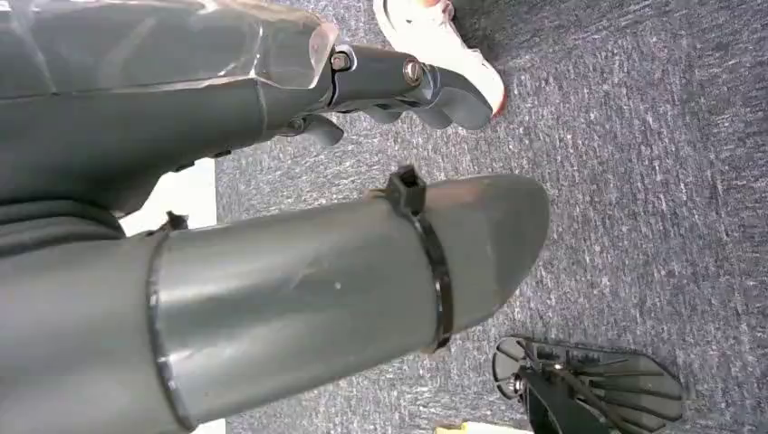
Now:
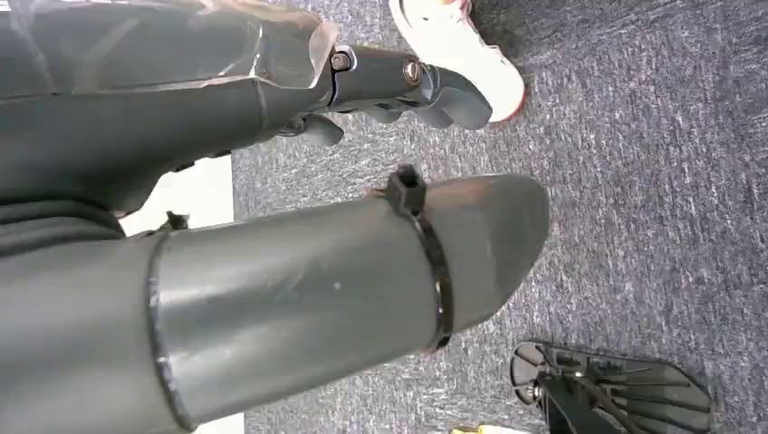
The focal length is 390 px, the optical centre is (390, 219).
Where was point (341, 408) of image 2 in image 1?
[325, 410]
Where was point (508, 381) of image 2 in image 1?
[490, 376]
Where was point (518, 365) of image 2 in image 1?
[500, 361]
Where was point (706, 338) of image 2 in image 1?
[678, 329]
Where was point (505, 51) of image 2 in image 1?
[486, 55]
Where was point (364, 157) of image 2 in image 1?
[348, 159]
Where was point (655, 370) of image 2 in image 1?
[630, 361]
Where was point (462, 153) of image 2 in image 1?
[445, 153]
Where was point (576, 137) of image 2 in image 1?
[554, 138]
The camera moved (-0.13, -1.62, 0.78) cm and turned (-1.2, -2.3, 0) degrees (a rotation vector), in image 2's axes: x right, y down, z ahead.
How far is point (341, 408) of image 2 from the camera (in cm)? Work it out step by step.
Match in image 1: (325, 410)
Lens distortion: small
With the camera's turn undone = (325, 410) rotated by (1.2, 2.3, 0) degrees = (342, 399)
Parallax in y = 399 - 408 = -9 px, too small to triangulate
Depth ≈ 84.4 cm
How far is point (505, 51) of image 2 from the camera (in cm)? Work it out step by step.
Match in image 1: (486, 55)
Lens distortion: small
With the camera's turn undone = (486, 55) rotated by (1.2, 2.3, 0) degrees = (504, 43)
Parallax in y = 43 - 51 = -8 px, too small to triangulate
Depth ≈ 62.9 cm
